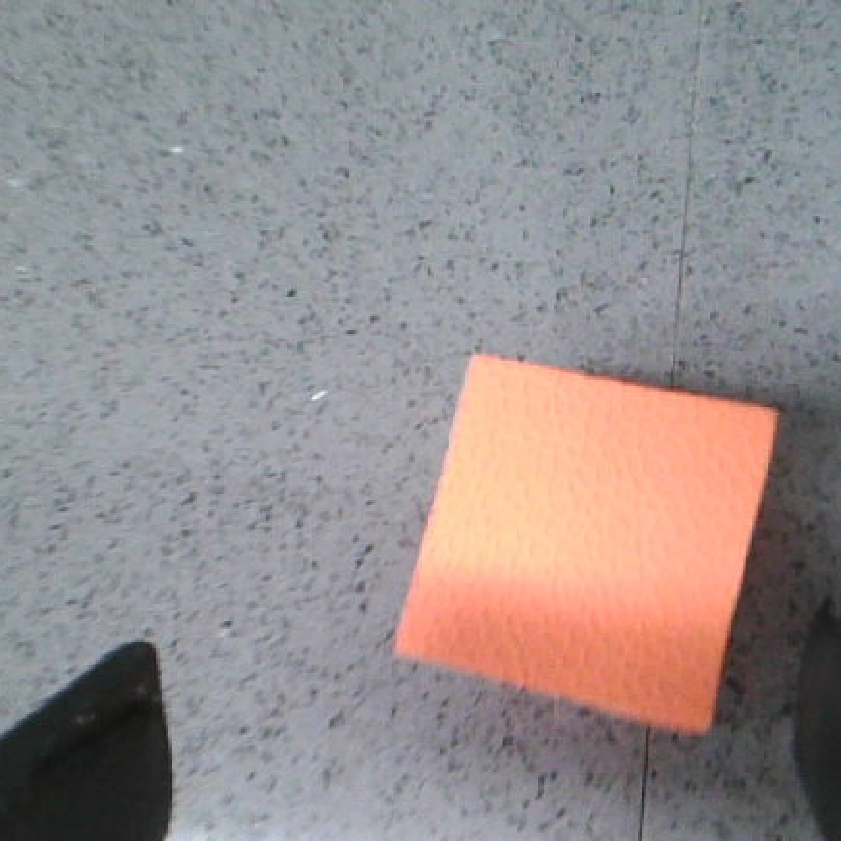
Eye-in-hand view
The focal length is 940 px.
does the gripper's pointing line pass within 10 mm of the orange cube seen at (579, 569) nope
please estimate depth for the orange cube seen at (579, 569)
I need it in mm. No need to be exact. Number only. 168
